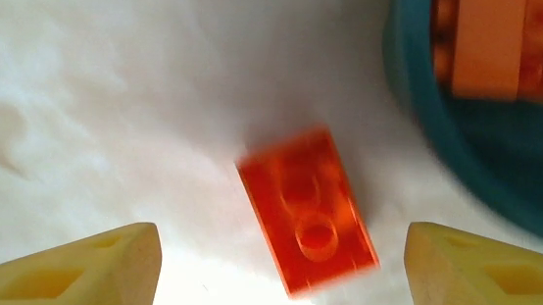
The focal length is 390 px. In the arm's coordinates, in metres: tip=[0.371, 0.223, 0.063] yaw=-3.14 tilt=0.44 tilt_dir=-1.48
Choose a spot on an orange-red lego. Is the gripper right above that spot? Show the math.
Orange-red lego: pixel (296, 184)
Going straight down, the gripper lands at: (286, 204)
Gap right in the image: about 0.003 m
Gap up in the image: about 0.006 m
Image right, in the arm's axes = (cos(yaw), sin(yaw)) = (cos(-3.14), sin(-3.14)) = (-1.000, -0.002)
Image up, in the arm's axes = (-sin(yaw), cos(yaw)) = (0.002, -1.000)
Move = gap right * image right + gap up * image up = 0.003 * (-1.000, -0.002) + 0.006 * (0.002, -1.000) = (-0.003, -0.006) m
Goal = tip + move = (0.371, 0.223) + (-0.003, -0.006) = (0.368, 0.217) m
Distance to move = sqrt((-0.003)^2 + (-0.006)^2) = 0.007 m
Lined up (within 0.02 m)? 0.007 < 0.02, so yes
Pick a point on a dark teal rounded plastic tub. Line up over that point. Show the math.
Dark teal rounded plastic tub: pixel (522, 156)
Going straight down, the gripper lands at: (286, 204)
Gap right in the image: about 0.084 m
Gap up in the image: about 0.013 m
Image right, in the arm's axes = (cos(yaw), sin(yaw)) = (cos(-3.14), sin(-3.14)) = (-1.000, -0.002)
Image up, in the arm's axes = (-sin(yaw), cos(yaw)) = (0.002, -1.000)
Move = gap right * image right + gap up * image up = 0.084 * (-1.000, -0.002) + 0.013 * (0.002, -1.000) = (-0.084, -0.013) m
Goal = tip + move = (0.371, 0.223) + (-0.084, -0.013) = (0.287, 0.210) m
Distance to move = sqrt((-0.084)^2 + (-0.013)^2) = 0.085 m
Lined up to begin with (within 0.02 m)? 0.085 >= 0.02, so no
